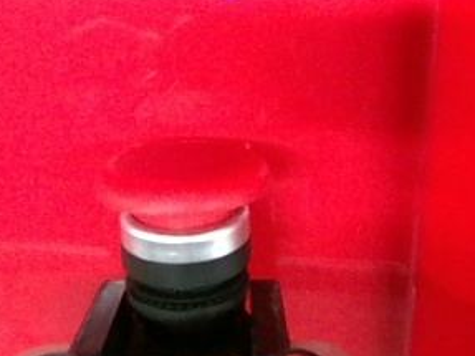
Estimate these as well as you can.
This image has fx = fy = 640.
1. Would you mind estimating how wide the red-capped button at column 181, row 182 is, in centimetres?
3.6 centimetres
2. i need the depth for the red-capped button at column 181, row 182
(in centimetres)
13.9 centimetres
